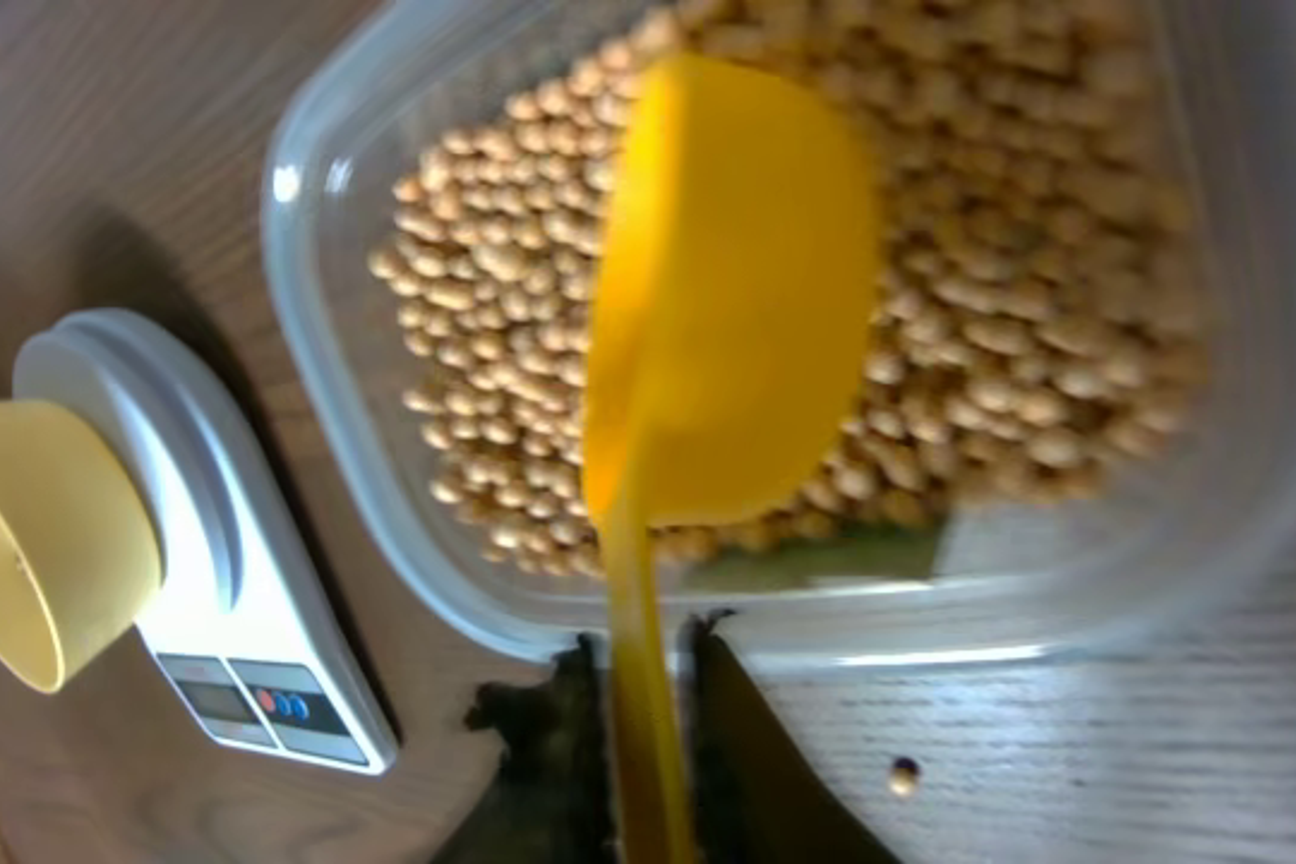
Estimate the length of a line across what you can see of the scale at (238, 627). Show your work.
Real size ~ 21.8 cm
Edges: (80, 313), (317, 763)
Size in the image = sqrt((317 - 80)**2 + (763 - 313)**2) = 509 px
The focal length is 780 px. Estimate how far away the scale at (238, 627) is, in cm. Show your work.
Distance from the camera = focal length * real size / size in the image = 780 * 21.8 / 509 = 33.4 cm
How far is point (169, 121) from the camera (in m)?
0.27
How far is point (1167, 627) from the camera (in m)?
0.16
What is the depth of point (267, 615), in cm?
31.1
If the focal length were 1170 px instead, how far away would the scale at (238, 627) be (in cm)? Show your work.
Distance from the camera = focal length * real size / size in the image = 1170 * 21.8 / 509 = 50.1 cm
